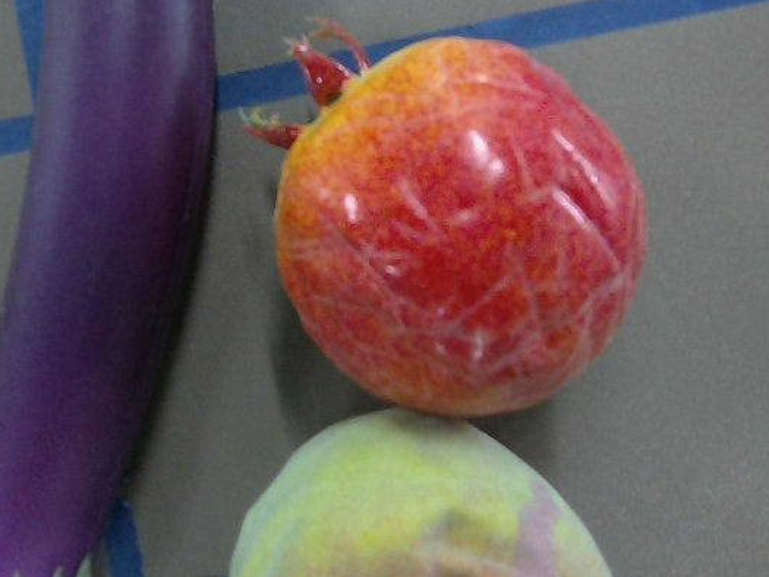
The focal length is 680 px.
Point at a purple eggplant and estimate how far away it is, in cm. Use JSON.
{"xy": [123, 109], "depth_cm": 16.2}
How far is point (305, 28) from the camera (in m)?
0.197
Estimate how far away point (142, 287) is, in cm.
16.5
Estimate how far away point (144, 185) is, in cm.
16.3
